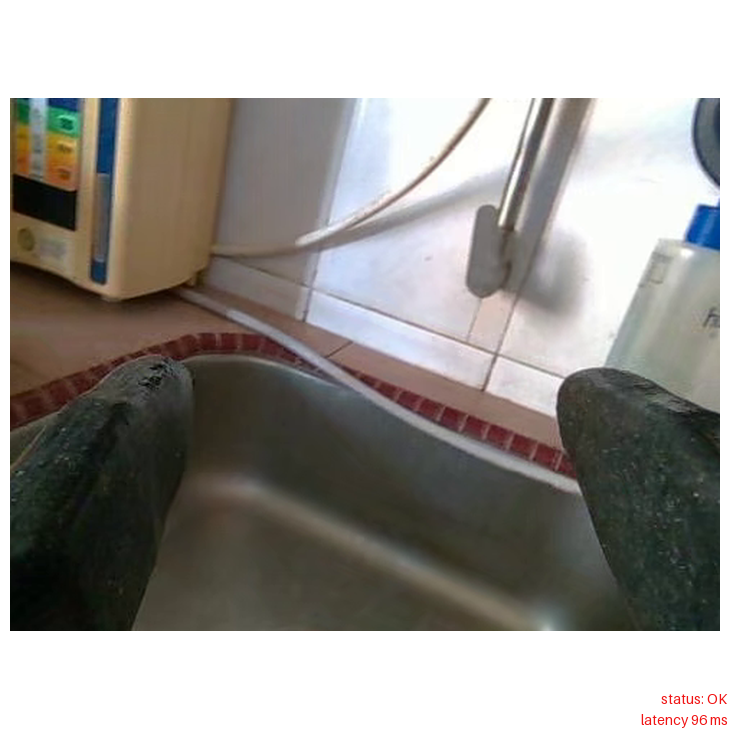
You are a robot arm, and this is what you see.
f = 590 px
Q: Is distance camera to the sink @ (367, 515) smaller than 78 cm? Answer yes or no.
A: Yes.
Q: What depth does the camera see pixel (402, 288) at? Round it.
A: The camera is 55 cm from pixel (402, 288).
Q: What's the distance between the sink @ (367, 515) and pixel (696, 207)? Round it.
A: 36 cm or so.
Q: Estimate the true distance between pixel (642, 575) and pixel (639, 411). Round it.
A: approx 2 cm
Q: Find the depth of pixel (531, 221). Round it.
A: About 49 cm from the camera.
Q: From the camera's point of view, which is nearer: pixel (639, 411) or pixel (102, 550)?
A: Pixel (102, 550).
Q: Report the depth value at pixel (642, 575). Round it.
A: Somewhere near 8 cm.
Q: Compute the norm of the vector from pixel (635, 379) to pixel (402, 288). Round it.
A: Around 46 cm.
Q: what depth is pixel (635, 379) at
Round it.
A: 9 cm.
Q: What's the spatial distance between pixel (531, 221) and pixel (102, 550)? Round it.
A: About 48 cm apart.
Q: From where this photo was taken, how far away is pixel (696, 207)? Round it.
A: It's 45 cm away.
